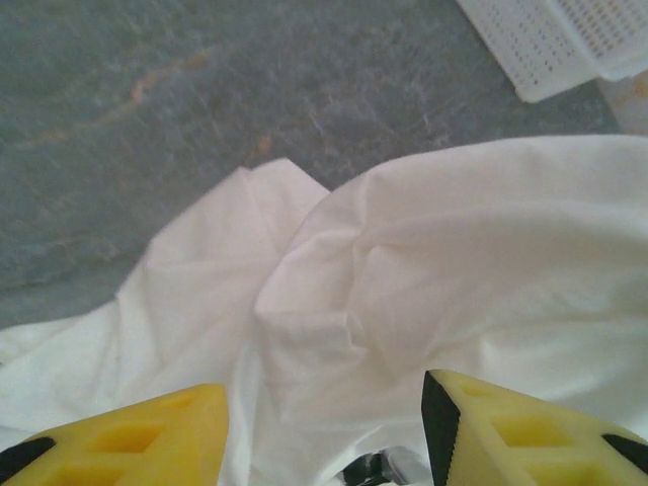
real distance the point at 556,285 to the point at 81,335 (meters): 0.269
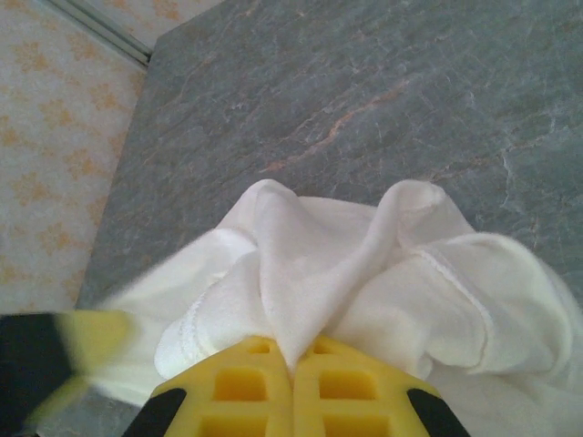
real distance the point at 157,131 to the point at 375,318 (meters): 0.566
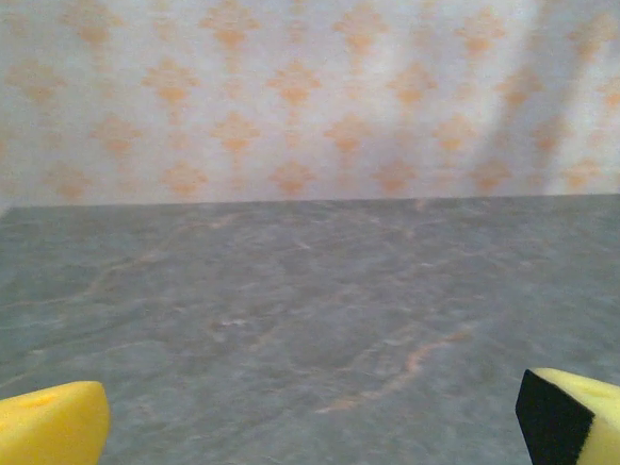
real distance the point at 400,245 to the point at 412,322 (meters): 0.124
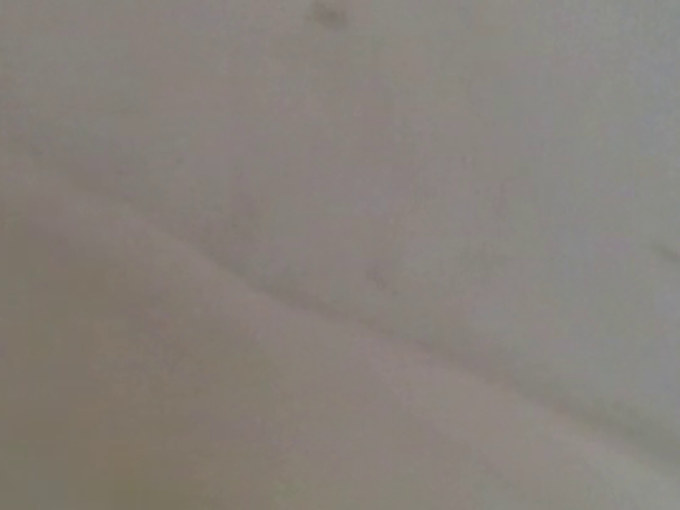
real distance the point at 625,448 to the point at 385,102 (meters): 0.060
